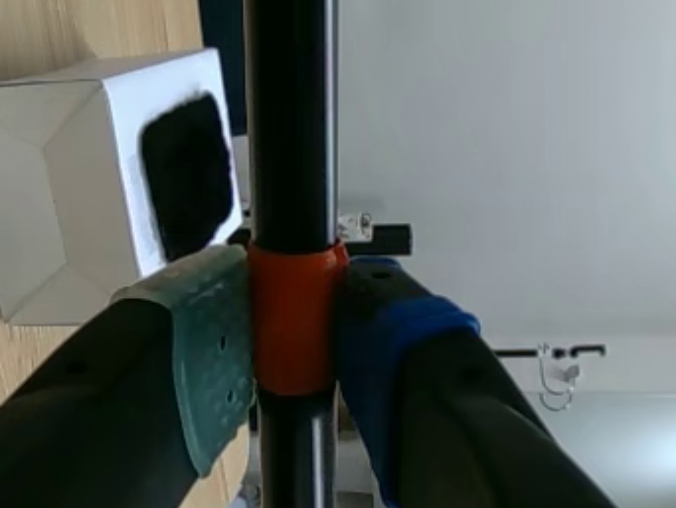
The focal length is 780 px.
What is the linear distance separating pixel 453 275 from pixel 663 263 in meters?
0.642

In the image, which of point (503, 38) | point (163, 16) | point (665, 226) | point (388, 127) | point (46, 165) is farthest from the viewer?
point (665, 226)

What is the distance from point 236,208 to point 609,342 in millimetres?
2439

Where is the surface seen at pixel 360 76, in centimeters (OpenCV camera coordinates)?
(5.6, -43.3, 188.7)

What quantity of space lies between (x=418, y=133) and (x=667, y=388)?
1.303m

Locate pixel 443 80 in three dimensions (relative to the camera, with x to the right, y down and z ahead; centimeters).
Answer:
(25.6, -42.1, 186.7)

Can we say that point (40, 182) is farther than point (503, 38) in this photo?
No

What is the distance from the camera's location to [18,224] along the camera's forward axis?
36.7 cm

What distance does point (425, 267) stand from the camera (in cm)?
245.2

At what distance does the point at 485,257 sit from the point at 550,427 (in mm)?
656

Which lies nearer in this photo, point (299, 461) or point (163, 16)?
point (299, 461)

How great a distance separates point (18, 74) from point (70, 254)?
10.9 centimetres

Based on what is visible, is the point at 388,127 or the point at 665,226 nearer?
the point at 388,127

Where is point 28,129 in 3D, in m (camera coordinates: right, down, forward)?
(-0.138, -0.056, 0.350)

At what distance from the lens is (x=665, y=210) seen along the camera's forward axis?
213.0 cm

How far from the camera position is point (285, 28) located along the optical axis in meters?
0.106

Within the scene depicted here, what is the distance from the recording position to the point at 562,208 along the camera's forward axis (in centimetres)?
216.9

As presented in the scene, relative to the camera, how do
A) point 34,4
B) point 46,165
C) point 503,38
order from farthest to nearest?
1. point 503,38
2. point 34,4
3. point 46,165

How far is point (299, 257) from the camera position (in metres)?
0.118

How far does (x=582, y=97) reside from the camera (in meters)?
1.861

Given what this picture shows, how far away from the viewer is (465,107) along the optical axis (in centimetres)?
192.6

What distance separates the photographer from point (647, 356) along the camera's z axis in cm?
262.5

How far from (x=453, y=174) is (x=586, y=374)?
0.985 m
